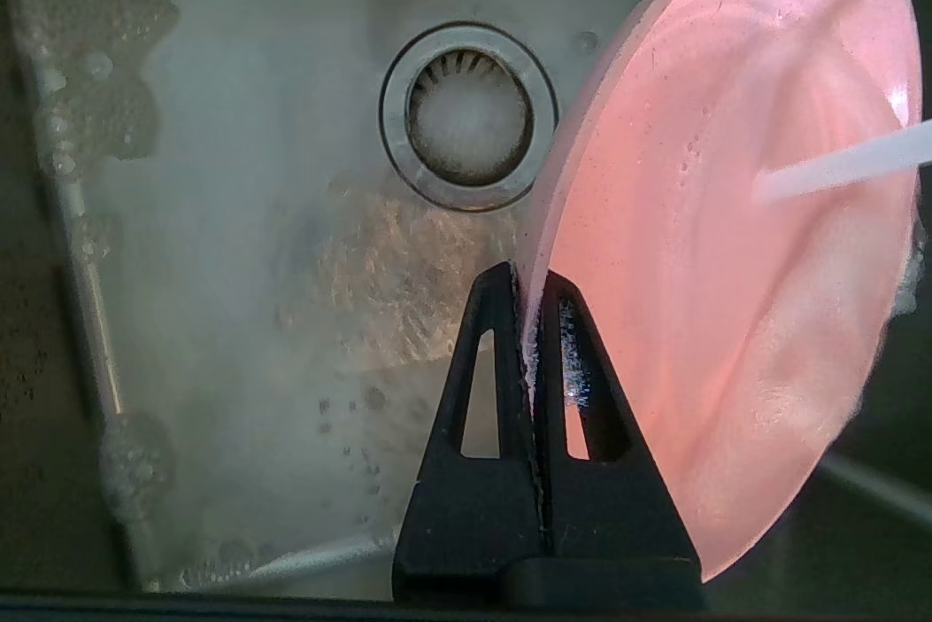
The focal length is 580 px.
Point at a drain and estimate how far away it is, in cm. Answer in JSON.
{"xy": [468, 116], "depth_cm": 36.7}
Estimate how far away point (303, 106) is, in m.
0.337
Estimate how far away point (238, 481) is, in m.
0.349
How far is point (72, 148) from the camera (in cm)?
30.3
